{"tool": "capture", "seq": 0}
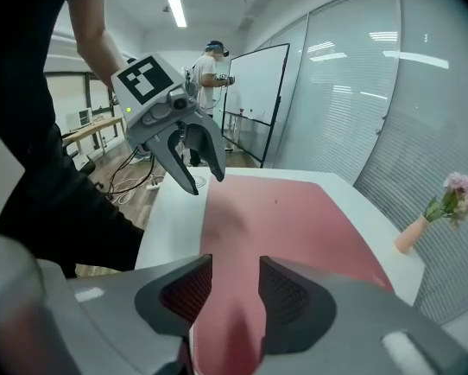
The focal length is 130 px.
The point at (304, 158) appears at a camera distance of 126.0 cm.
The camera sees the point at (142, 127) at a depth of 14.7 cm.
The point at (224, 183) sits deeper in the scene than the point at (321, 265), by 19.7 cm.
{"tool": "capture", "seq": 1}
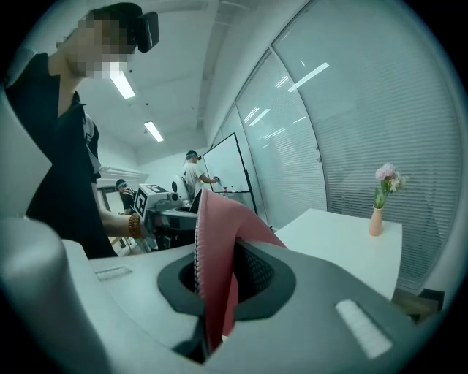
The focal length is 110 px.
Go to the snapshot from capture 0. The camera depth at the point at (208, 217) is 27.9 cm.
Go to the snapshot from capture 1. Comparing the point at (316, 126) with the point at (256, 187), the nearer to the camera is the point at (316, 126).
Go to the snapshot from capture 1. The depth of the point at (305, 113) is 77.5 cm.
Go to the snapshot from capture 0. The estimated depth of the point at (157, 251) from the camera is 19.8 cm.
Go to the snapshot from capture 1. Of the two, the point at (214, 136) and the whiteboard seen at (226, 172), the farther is the point at (214, 136).
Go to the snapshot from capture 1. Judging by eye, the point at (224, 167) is 200.5 cm from the camera.
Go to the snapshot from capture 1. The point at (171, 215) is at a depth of 18.8 cm.
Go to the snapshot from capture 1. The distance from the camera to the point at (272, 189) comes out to 160.5 cm.
